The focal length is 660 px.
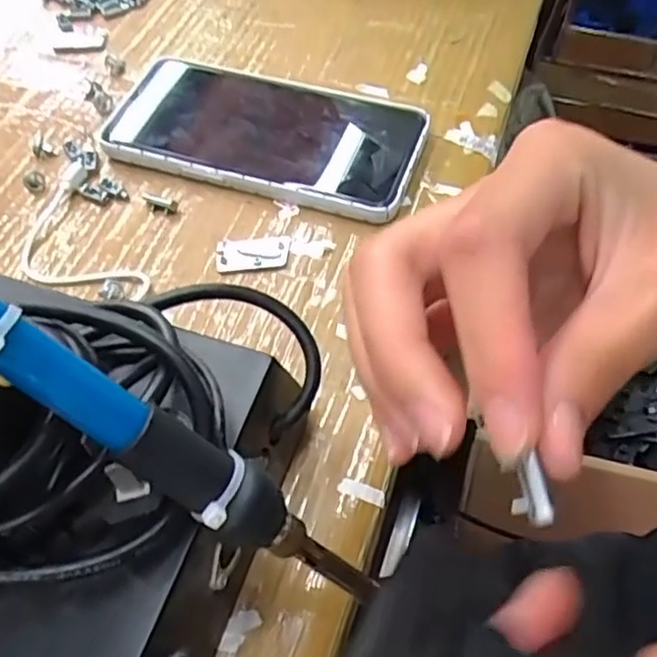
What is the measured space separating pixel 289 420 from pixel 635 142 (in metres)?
0.853

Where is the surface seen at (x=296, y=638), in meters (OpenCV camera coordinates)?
(-0.011, 0.106, 0.225)

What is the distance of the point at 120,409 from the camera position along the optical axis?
0.163 metres

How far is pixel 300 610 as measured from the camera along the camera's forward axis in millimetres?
230

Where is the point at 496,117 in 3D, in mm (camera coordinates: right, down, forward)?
(94, -119, 370)

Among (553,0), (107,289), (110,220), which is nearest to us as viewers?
(107,289)

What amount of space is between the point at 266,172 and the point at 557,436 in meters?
0.242

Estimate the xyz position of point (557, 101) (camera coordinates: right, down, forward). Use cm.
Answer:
(31.6, -31.4, 91.1)

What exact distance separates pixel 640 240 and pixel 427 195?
0.197 metres

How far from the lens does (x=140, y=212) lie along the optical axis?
33.7 cm

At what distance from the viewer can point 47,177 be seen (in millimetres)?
352

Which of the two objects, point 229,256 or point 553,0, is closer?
point 229,256

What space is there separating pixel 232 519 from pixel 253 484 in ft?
0.036

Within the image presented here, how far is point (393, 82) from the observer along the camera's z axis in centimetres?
38.5

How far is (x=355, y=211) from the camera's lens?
323 millimetres

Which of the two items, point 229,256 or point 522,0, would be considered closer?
point 229,256

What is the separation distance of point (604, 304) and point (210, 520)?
111mm

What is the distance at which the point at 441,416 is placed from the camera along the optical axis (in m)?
0.127

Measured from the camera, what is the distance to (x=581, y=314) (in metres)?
0.142

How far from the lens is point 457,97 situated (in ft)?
1.250

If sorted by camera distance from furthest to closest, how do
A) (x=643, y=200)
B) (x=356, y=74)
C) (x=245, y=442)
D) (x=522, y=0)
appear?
(x=522, y=0), (x=356, y=74), (x=245, y=442), (x=643, y=200)

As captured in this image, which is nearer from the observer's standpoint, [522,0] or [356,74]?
[356,74]

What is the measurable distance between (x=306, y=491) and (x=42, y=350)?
0.425ft
